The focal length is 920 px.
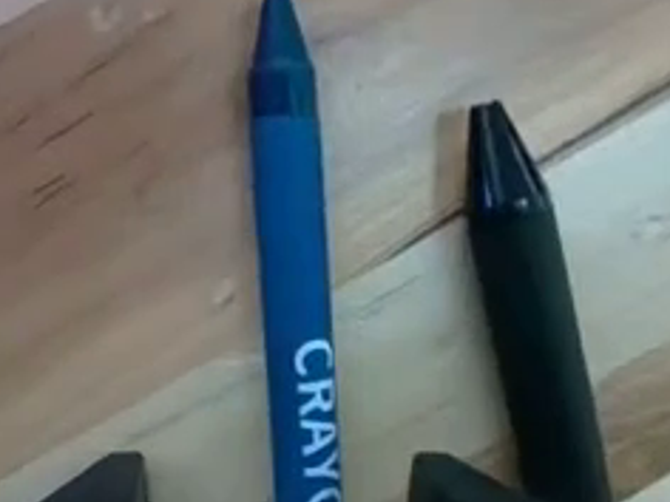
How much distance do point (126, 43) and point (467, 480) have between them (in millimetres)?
61

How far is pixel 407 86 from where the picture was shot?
0.11 meters

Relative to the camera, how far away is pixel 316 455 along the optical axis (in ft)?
0.35

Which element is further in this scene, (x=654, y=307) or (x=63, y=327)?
(x=654, y=307)

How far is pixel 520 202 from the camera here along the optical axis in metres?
0.11

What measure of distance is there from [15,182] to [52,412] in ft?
0.09

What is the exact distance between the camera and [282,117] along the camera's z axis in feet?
0.34

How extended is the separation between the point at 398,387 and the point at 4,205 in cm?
5.2

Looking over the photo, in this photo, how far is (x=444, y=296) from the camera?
116 millimetres

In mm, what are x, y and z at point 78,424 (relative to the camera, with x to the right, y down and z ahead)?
(-30, 20, 104)

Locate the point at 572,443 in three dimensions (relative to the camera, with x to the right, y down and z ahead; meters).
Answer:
(0.029, 0.024, 0.116)

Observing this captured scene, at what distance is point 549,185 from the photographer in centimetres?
11.9

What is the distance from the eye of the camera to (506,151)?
0.366 ft

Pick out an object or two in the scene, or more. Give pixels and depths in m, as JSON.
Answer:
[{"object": "blue crayon", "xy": [290, 389], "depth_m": 0.107}, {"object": "black stick", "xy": [526, 287], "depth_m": 0.113}]

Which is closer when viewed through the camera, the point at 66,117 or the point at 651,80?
the point at 66,117

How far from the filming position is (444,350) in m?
0.12

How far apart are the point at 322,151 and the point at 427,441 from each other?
3.8cm
